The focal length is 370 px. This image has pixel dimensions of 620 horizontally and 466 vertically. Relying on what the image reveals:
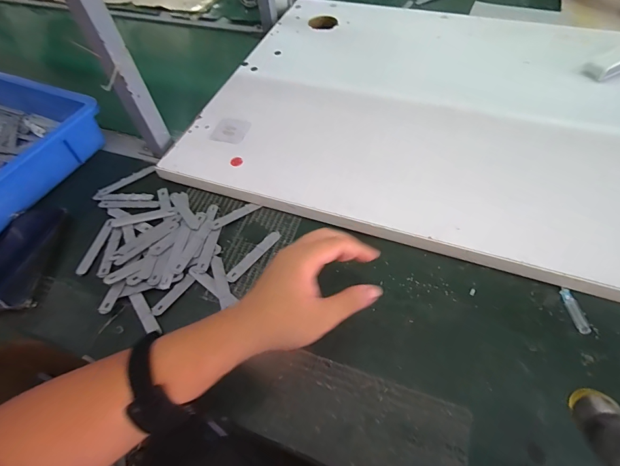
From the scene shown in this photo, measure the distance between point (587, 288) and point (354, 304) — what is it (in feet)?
0.926

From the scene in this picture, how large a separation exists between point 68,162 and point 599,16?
1083mm

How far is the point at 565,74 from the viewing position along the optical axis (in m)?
0.641

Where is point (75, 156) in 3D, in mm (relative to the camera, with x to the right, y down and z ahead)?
(-393, -129, 614)

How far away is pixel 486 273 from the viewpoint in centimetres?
45.7

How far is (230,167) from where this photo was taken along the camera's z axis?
560 mm

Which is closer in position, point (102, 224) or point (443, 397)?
point (443, 397)

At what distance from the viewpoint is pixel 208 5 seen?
97.2cm

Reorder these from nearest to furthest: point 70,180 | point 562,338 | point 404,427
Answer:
point 404,427 → point 562,338 → point 70,180

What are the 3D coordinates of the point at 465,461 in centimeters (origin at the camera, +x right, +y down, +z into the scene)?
(14.8, 21.7, 34.8)

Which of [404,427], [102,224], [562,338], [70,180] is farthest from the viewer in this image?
[70,180]

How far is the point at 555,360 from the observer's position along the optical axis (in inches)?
15.60

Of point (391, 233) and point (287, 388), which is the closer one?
point (287, 388)

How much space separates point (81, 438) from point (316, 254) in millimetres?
243

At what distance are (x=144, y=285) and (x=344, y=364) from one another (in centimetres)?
27.3

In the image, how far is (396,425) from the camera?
366mm

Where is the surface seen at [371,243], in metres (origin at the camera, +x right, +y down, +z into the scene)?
(0.082, 0.014, 0.489)

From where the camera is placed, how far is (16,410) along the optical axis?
0.967 ft

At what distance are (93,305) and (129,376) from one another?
19.3 cm

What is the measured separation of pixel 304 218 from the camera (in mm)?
523

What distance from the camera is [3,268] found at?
1.877 feet

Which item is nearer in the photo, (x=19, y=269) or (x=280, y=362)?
(x=280, y=362)

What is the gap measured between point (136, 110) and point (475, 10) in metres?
0.773
